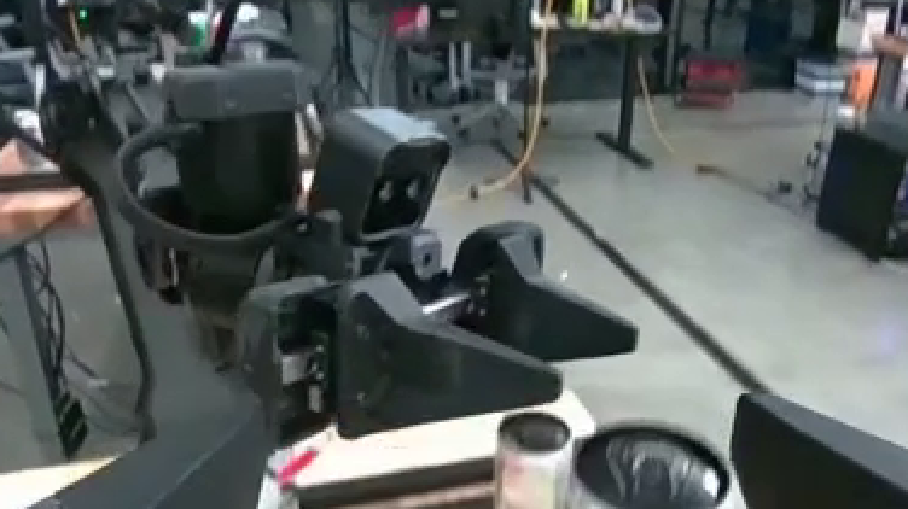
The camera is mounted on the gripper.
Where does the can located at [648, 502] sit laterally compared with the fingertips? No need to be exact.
Compared with the fingertips, the can located at [648, 502] sits off to the side by 6 cm right.

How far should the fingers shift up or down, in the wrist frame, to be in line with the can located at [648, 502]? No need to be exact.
From the hand camera's perspective, the can located at [648, 502] is offset from the gripper centerline by 11 cm down.

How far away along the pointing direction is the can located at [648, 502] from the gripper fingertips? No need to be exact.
Moving straight along its axis, the tool tip reaches the level of the can located at [648, 502] after 13 cm.

